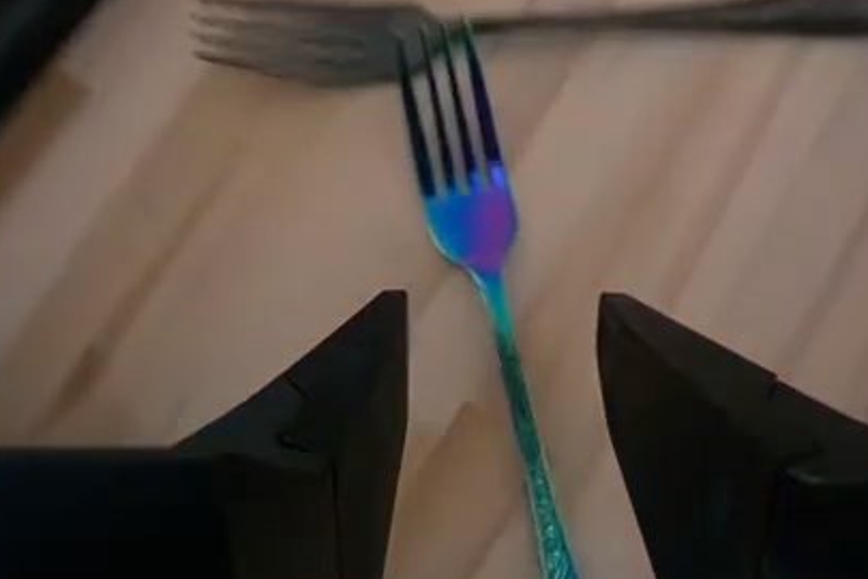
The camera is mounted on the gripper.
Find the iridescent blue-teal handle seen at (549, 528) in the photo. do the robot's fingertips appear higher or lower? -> The robot's fingertips are higher in the photo.
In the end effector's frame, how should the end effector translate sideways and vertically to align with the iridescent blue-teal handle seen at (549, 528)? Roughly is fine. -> 1 centimeter to the right, 8 centimeters down.
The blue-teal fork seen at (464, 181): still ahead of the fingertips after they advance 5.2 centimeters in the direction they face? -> Yes.
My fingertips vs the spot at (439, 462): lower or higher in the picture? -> In the picture, the fingertips appear higher than the spot at (439, 462).
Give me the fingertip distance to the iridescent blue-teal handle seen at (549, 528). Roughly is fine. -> Approx. 9 centimeters.
